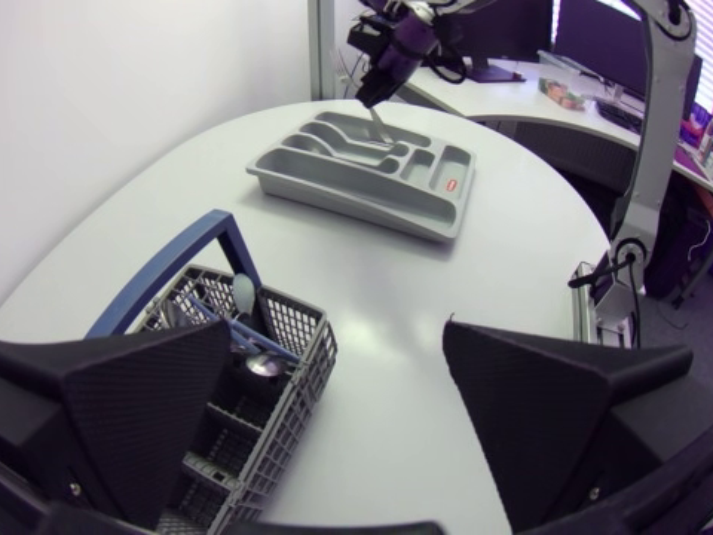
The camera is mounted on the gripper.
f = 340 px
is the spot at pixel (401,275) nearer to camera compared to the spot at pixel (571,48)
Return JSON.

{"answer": true}

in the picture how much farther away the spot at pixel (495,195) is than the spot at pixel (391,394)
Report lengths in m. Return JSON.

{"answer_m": 0.248}

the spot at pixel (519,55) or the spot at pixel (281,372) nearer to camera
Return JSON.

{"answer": "spot at pixel (281,372)"}

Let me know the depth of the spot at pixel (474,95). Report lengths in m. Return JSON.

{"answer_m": 0.994}

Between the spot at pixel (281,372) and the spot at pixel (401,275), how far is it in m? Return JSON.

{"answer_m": 0.257}

